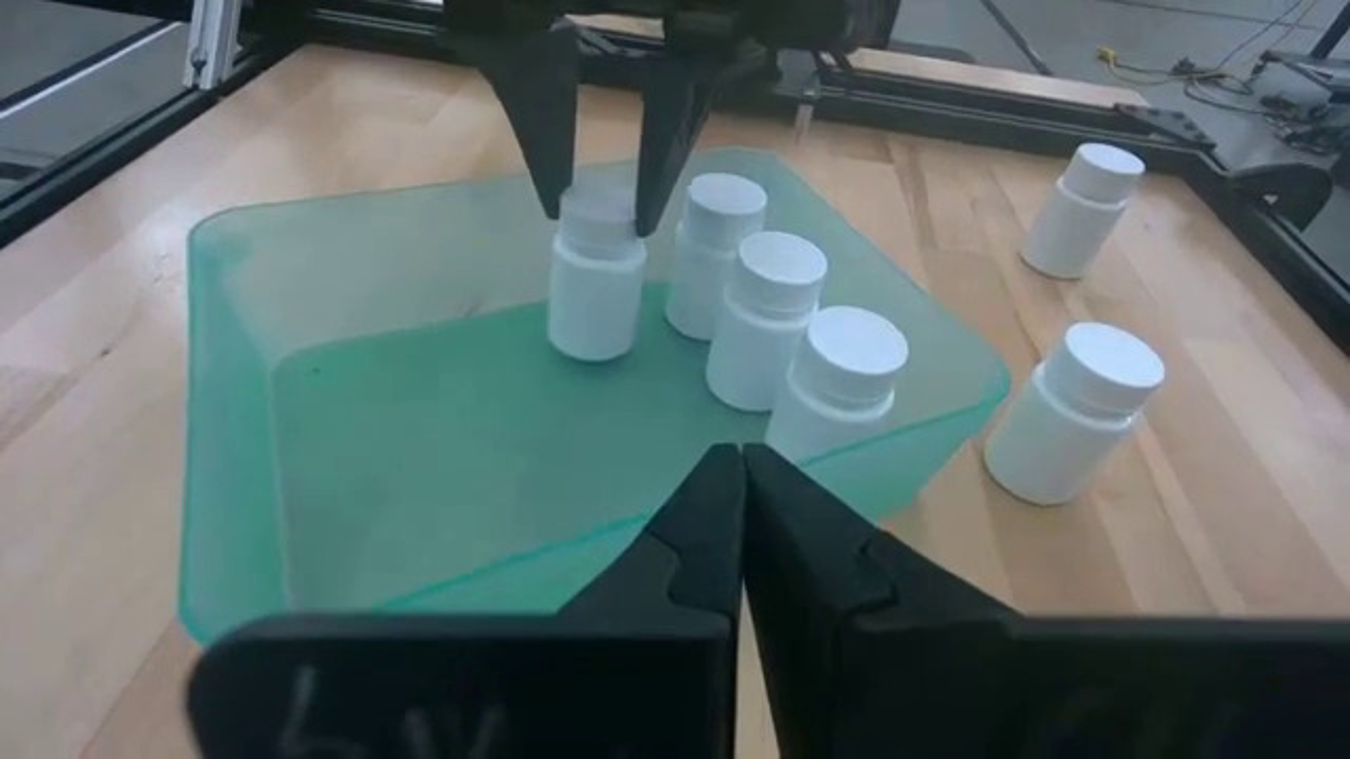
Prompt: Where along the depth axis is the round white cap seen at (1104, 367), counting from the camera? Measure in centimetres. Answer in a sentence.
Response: The camera is separated from the round white cap seen at (1104, 367) by 24.8 centimetres.

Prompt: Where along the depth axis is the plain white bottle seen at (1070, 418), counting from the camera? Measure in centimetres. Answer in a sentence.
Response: The camera is separated from the plain white bottle seen at (1070, 418) by 25.8 centimetres.

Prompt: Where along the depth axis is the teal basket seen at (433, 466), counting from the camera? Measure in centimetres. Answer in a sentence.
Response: The camera is separated from the teal basket seen at (433, 466) by 26.6 centimetres.

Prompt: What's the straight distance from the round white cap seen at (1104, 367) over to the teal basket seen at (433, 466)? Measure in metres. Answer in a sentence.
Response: A string stretched from the round white cap seen at (1104, 367) to the teal basket seen at (433, 466) would measure 0.252 metres.

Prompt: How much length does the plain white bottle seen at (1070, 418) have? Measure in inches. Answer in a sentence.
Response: The object referred to as the plain white bottle seen at (1070, 418) is roughly 3.0 inches long.

